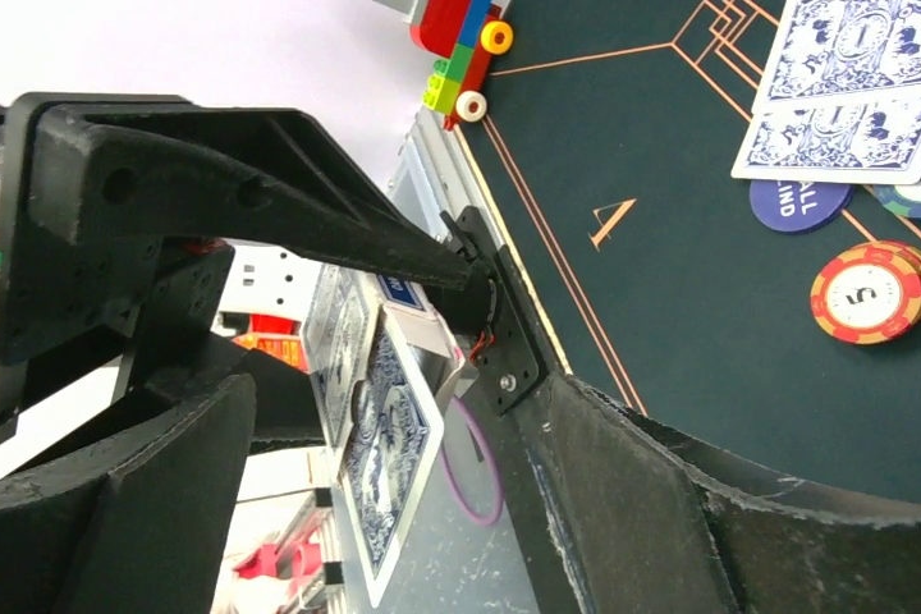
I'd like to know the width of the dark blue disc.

2.4 cm

